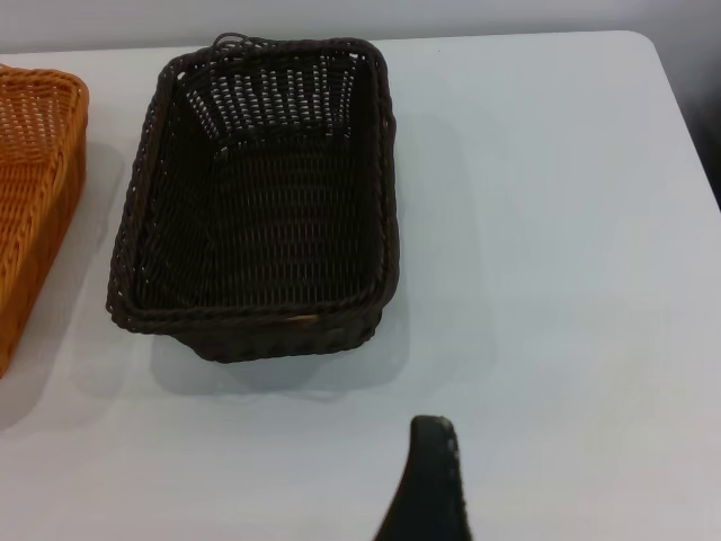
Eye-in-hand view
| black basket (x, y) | (266, 192) |
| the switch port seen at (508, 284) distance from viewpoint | not in the image |
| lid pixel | no lid in view |
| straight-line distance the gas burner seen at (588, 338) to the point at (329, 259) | can't see any gas burner |
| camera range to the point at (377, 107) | 52.3 cm |
